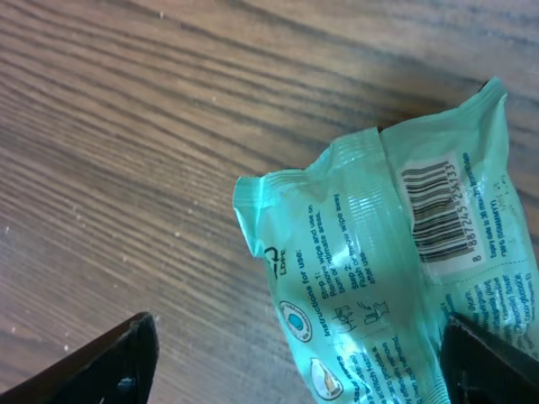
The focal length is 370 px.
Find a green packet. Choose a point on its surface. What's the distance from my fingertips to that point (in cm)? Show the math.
Where the fingertips would meet: pixel (296, 333), depth ≈ 9.5 cm
Green packet: pixel (384, 230), depth ≈ 8.5 cm
Forward = object depth − fingertip depth = 8.5 − 9.5 = -1.0 cm
Right of the fingertips ≈ 2.1 cm
Down from the fingertips ≈ -2.8 cm
Straight-line distance = √(forward² + right² + down²) = √((-1.0)² + 2.1² + (-2.8)²) = 3.6 cm
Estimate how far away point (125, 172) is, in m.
0.137
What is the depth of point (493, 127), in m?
0.088
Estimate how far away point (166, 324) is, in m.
0.144
